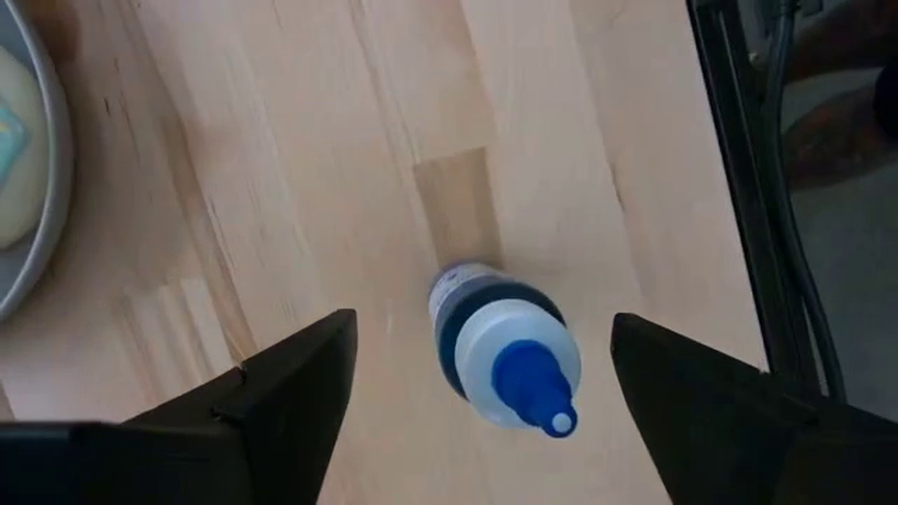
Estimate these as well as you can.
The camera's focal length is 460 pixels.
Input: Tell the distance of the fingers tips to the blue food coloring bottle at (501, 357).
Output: 0.013 metres
